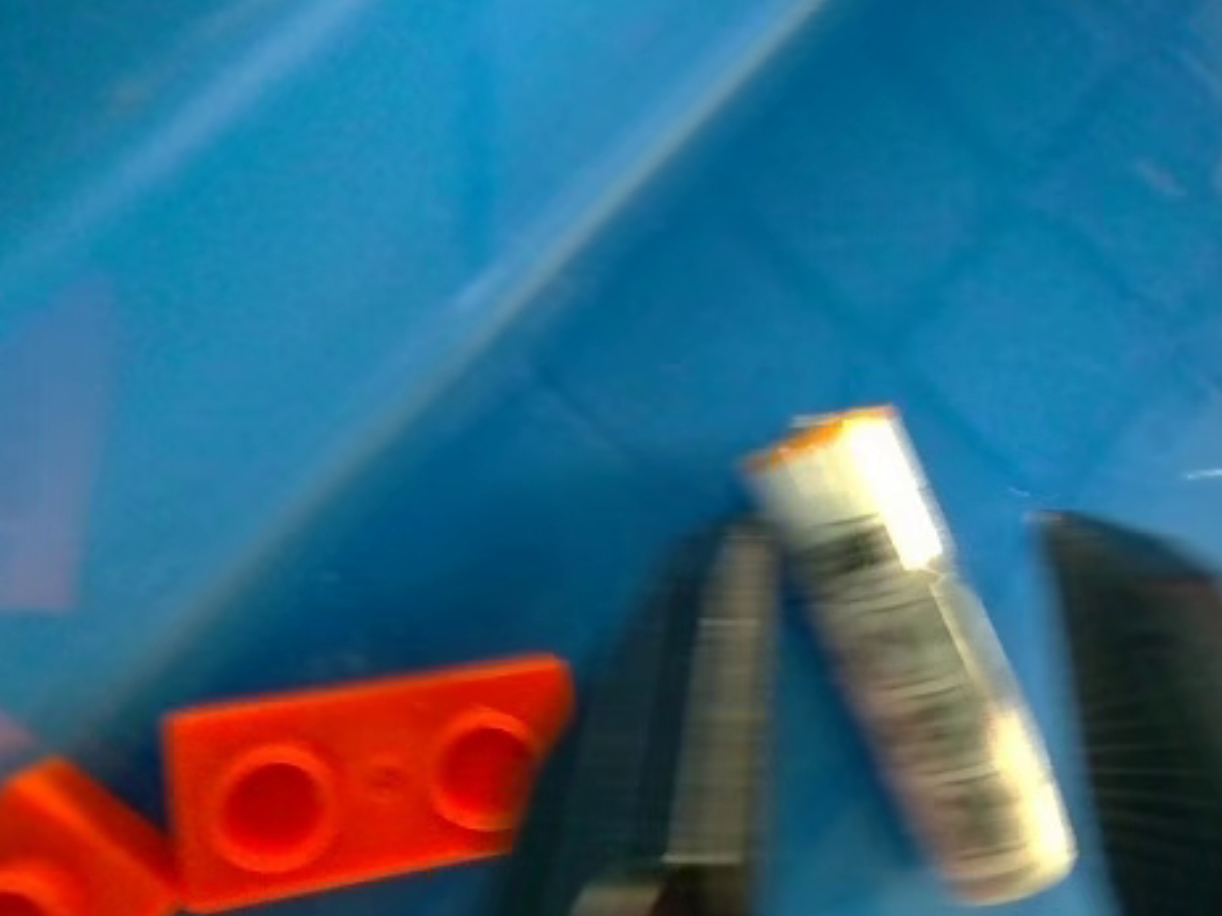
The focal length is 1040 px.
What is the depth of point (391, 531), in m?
0.099
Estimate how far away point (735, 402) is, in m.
0.111
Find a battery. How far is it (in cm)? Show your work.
Pixel: (909, 637)
Edges: (810, 421), (1022, 895)
Size in the image = √((1022 - 810)² + (895 - 421)²) = 519 px
Actual size ≈ 5.3 cm
Depth = focal length · actual size / size in the image = 1040 · 5.3 / 519 = 10.6 cm
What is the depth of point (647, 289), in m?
0.108
